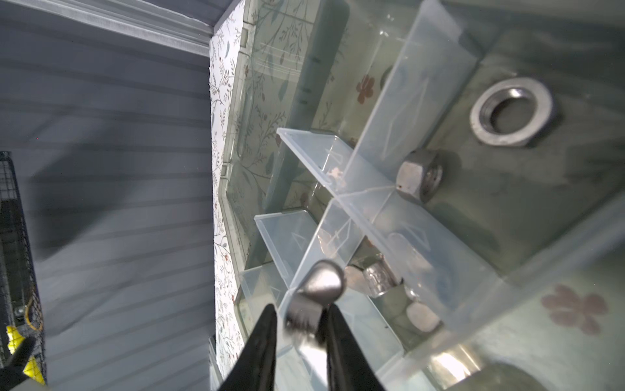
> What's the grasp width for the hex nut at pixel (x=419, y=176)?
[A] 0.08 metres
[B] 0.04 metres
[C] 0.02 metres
C
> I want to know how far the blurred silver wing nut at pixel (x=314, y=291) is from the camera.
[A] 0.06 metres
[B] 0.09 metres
B
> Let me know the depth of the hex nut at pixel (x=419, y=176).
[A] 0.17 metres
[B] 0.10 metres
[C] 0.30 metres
B
